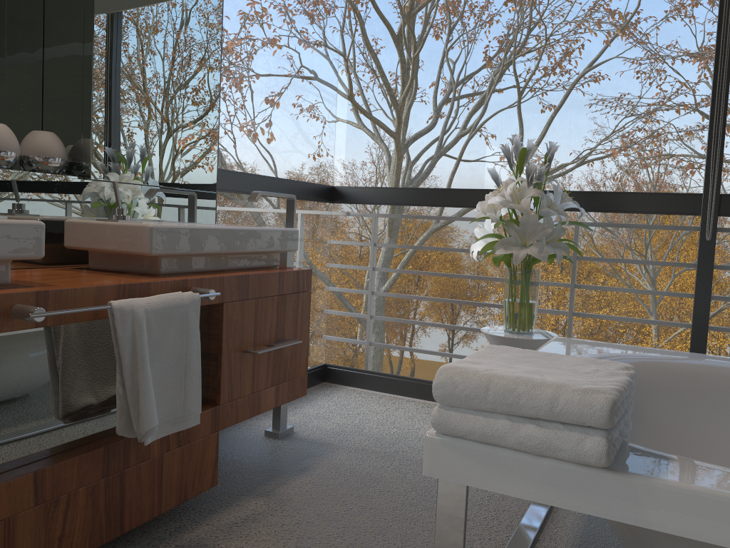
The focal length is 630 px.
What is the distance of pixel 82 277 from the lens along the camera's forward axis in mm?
1677

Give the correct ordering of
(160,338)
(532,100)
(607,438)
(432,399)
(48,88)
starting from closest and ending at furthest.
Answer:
(607,438)
(160,338)
(48,88)
(432,399)
(532,100)

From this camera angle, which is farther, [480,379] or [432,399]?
[432,399]

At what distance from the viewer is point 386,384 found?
3337 mm

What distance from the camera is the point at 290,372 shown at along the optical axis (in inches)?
90.2

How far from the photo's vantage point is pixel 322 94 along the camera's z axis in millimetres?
5726

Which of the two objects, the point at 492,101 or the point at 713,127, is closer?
the point at 713,127

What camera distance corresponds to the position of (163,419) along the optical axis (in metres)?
1.61

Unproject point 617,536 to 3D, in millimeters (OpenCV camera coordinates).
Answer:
(591, 628, 1479)

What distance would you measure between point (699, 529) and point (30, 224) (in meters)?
1.42

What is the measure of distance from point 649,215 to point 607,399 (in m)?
32.4

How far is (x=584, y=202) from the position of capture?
2.85 m

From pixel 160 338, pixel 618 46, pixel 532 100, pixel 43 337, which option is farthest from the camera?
pixel 532 100

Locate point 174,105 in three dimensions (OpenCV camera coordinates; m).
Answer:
(-0.69, -0.59, 2.29)

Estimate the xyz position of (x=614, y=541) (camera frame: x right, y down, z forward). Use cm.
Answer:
(73, 80, 184)

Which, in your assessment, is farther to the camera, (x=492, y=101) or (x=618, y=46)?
(x=492, y=101)

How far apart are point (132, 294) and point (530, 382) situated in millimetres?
1024

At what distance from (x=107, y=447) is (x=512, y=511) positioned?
4.05 feet

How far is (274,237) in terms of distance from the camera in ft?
7.36

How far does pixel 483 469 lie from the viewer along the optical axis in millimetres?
1130

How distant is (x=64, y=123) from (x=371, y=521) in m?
1.58

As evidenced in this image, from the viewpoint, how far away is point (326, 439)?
2.58m

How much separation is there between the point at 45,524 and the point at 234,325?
75cm
